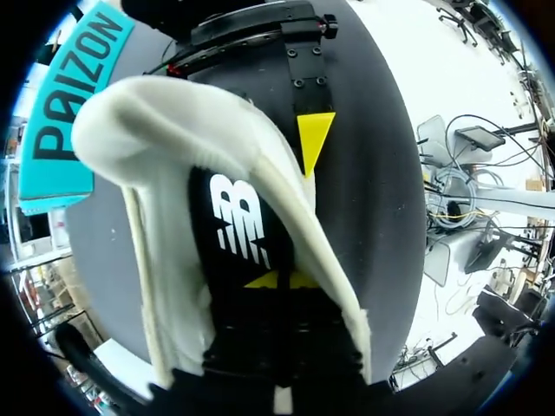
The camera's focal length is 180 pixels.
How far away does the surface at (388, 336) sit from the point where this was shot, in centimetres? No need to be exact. 13 centimetres.
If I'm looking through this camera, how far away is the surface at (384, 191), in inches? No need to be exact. 5 inches.
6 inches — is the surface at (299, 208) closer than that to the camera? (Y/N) Y.
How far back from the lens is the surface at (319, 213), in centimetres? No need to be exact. 13 centimetres.
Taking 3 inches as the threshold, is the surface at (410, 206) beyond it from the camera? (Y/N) Y.
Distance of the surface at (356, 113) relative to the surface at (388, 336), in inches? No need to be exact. 9 inches.
